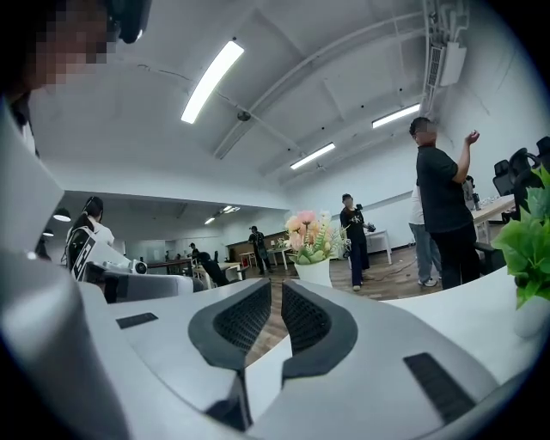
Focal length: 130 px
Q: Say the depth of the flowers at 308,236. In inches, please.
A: 11.2 inches.
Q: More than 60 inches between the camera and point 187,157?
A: Yes.
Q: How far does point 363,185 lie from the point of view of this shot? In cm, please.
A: 351.1 centimetres.
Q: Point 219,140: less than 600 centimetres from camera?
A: Yes.
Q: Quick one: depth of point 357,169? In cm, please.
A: 357.7 centimetres.
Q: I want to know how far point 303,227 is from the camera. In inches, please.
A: 11.7 inches.
